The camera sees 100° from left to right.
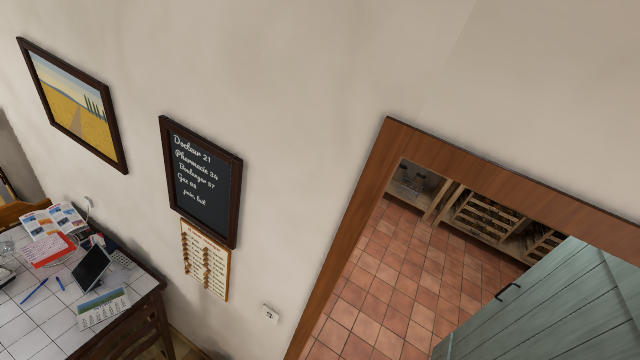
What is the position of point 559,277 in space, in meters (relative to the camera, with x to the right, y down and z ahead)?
(1.204, 0.490, 1.355)

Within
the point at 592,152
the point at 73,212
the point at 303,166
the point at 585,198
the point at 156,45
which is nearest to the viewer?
the point at 592,152

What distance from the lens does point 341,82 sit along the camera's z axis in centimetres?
53.9

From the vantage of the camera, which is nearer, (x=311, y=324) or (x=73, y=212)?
(x=311, y=324)

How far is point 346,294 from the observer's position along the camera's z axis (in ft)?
8.384

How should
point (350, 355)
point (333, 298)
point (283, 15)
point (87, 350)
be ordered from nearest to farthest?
point (283, 15) → point (87, 350) → point (350, 355) → point (333, 298)

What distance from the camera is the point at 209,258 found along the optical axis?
1142 millimetres

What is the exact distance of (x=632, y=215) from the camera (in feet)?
1.363

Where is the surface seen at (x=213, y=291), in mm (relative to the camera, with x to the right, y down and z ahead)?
(-506, 530, 1280)

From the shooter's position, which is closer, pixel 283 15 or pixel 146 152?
pixel 283 15

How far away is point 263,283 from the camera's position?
1.048 m

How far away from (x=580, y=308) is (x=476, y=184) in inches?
46.28

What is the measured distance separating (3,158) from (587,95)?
3283mm

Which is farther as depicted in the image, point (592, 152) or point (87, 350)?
point (87, 350)

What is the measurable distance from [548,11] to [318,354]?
7.783 ft

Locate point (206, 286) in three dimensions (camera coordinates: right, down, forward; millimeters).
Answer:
(-532, 499, 1263)

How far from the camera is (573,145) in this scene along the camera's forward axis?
41.1cm

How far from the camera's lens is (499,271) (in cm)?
329.2

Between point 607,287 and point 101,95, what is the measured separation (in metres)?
2.050

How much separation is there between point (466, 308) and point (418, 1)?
313.4 centimetres

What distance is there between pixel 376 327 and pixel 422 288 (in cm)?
74.5

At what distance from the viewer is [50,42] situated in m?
0.990

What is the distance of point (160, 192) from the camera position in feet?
3.648
